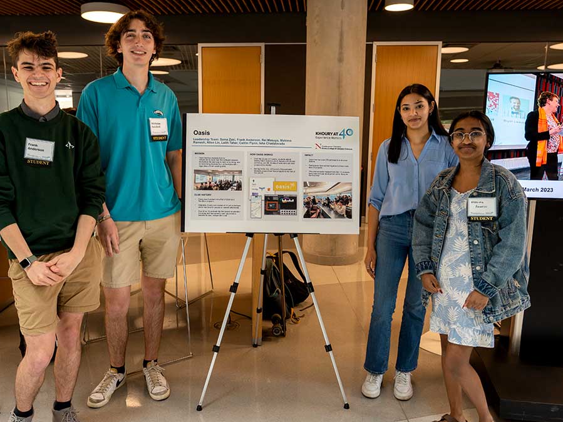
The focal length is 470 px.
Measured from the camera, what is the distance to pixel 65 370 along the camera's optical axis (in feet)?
6.92

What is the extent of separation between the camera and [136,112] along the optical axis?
2369 mm

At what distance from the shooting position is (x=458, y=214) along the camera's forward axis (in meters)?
2.13

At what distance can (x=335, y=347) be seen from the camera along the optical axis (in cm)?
324

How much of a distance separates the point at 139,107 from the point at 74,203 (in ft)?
2.15

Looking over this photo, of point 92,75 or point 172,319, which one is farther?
point 92,75

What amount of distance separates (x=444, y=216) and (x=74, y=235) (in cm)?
162

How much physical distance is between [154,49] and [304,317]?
7.48 ft

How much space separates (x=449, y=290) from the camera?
7.04ft

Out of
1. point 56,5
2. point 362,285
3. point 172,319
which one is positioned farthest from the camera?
point 56,5

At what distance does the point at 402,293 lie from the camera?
173 inches

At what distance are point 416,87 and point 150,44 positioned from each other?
1359 millimetres

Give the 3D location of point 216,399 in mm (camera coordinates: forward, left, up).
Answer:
(2543, 351, -1024)

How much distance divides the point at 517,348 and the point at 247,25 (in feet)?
21.3

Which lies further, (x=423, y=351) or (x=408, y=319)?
(x=423, y=351)

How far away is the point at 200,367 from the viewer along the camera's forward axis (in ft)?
9.46

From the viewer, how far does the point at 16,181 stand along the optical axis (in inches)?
72.5

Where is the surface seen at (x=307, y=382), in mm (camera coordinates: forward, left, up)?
(2766, -150, -999)

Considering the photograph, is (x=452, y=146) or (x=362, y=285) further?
(x=362, y=285)

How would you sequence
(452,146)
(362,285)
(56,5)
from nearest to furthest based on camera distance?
1. (452,146)
2. (362,285)
3. (56,5)

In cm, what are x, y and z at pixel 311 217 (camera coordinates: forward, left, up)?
(250, -15, -3)

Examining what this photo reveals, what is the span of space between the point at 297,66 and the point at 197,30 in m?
1.78

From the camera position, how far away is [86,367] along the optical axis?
2855 mm
